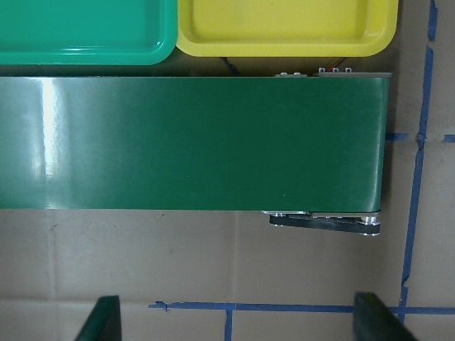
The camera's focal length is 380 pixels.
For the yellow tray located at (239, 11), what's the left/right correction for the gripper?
It comes to 2.6 cm to the right.
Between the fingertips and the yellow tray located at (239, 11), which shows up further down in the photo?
The fingertips are further down in the photo.
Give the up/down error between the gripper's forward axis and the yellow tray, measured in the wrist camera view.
Around 21.5 cm up, I think.
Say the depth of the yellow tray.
About 46.4 cm from the camera.
